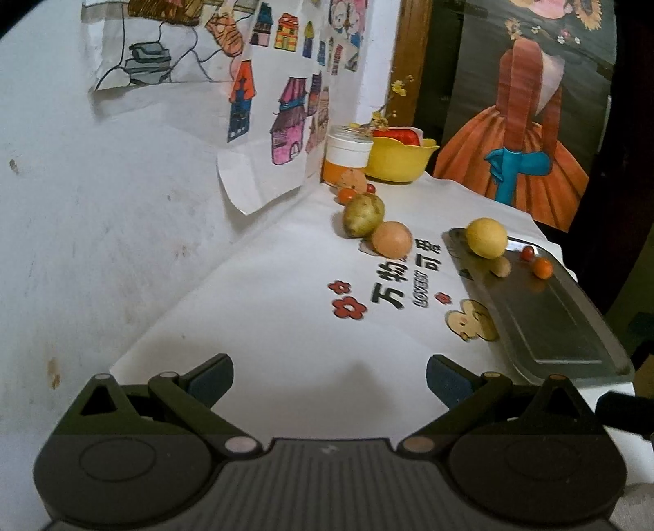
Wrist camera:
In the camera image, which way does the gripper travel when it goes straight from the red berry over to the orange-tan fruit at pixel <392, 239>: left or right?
left
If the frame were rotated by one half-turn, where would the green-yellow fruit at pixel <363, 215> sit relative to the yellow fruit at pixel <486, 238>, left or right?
right
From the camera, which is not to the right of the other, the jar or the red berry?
the jar
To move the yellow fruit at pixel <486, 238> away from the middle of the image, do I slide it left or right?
right
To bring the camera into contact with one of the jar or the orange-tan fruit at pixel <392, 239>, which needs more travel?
the jar
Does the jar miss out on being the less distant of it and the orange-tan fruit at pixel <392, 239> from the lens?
yes
